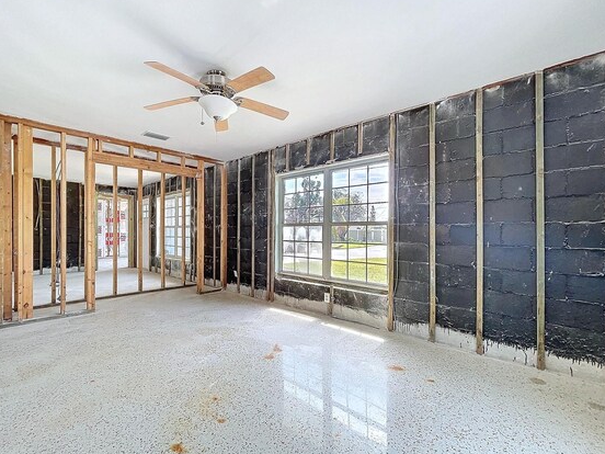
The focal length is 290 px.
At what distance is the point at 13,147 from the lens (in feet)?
13.0

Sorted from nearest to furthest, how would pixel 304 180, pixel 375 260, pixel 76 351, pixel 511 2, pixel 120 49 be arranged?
pixel 511 2 → pixel 120 49 → pixel 76 351 → pixel 375 260 → pixel 304 180

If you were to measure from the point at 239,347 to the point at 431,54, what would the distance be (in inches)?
124

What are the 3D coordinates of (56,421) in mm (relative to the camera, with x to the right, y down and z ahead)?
(-1535, 1212, 1715)

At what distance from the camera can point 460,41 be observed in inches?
84.8

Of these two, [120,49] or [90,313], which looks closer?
[120,49]

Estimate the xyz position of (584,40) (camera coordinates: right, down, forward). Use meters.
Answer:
(2.04, -1.35, 2.17)

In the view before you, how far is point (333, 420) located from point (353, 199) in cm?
271

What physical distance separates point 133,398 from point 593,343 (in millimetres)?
3553

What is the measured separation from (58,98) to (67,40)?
50.8 inches

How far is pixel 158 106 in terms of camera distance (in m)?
2.49

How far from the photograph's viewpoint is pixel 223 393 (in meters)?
2.07

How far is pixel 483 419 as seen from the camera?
6.14ft

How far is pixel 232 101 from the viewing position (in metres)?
2.47

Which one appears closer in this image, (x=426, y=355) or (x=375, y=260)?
(x=426, y=355)

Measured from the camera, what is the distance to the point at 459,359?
9.05 feet

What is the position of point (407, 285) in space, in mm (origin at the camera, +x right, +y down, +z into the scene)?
(1205, 684, 3371)

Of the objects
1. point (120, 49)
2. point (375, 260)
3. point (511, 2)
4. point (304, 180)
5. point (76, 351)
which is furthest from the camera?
point (304, 180)

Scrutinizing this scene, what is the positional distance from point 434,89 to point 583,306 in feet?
7.47

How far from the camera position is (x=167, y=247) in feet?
24.0

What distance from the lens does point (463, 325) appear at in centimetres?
298

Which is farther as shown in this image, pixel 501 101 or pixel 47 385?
pixel 501 101

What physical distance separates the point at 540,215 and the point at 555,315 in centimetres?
86
